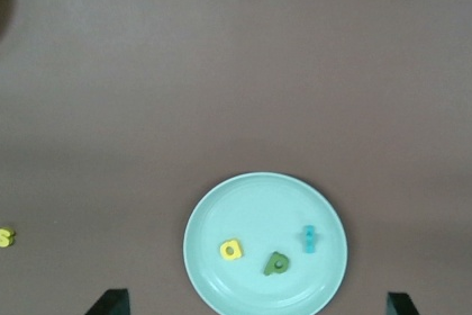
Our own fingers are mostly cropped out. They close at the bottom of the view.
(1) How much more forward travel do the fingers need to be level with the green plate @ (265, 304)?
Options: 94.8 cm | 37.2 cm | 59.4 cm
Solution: 37.2 cm
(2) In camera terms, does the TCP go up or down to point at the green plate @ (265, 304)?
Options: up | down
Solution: down
